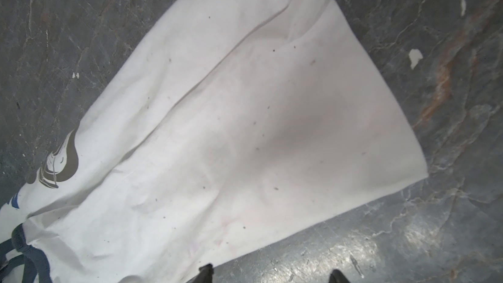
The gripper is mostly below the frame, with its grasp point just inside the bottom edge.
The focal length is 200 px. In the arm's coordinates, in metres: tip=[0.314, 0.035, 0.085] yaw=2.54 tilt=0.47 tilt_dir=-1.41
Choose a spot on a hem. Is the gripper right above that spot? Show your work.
Hem: at (307, 219)
Where the gripper would land: (308, 217)
Error right in the image ~ -0.001 m
Error up in the image ~ -0.003 m
Image right, in the arm's axes = (cos(yaw), sin(yaw)) = (cos(2.54), sin(2.54)) = (-0.824, 0.566)
Image up, in the arm's axes = (-sin(yaw), cos(yaw)) = (-0.566, -0.824)
Move = error right * image right + error up * image up = -0.001 * (-0.824, 0.566) + (-0.003) * (-0.566, -0.824) = (0.003, 0.002) m
New position = tip + move = (0.314, 0.035) + (0.003, 0.002) = (0.317, 0.037) m
Distance to move = sqrt(0.003**2 + 0.002**2) = 0.004 m
Lined up (within 0.02 m)? 0.004 < 0.02, so yes
